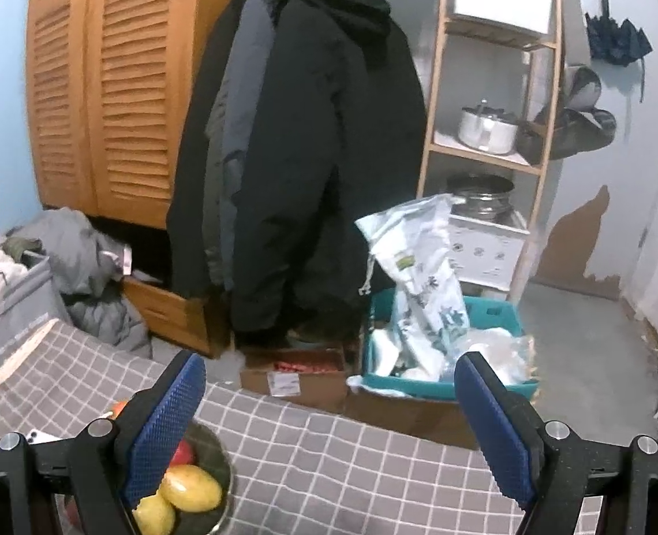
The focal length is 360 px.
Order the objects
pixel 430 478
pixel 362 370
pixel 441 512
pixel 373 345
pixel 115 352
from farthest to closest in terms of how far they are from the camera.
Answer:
pixel 373 345
pixel 362 370
pixel 115 352
pixel 430 478
pixel 441 512

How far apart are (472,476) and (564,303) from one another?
1.43 meters

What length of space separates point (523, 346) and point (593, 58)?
4.582 ft

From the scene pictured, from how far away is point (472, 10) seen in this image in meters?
0.55

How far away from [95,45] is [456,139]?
993mm

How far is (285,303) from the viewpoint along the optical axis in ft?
2.73

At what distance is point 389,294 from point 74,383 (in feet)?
2.23

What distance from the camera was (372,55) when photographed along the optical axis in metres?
0.69

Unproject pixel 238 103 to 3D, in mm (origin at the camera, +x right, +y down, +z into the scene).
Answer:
(-168, -304, 598)

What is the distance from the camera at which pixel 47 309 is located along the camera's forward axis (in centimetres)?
57.4

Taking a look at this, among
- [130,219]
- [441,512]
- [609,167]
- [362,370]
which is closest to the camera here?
[441,512]

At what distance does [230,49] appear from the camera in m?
0.61

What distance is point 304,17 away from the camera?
54.1 centimetres

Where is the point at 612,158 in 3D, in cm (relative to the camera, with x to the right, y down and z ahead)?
(132.4, -50.5, 121.7)

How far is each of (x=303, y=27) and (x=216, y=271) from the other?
20.91 inches

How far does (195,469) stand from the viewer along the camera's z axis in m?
0.35

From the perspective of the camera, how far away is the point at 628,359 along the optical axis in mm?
1109

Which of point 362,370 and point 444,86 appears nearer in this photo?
point 362,370

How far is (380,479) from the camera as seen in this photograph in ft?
1.37

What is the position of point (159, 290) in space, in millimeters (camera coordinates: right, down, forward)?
(-505, 71, 974)

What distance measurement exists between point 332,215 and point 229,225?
20.6 centimetres

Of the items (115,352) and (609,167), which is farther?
(609,167)

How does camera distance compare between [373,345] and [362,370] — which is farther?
[373,345]
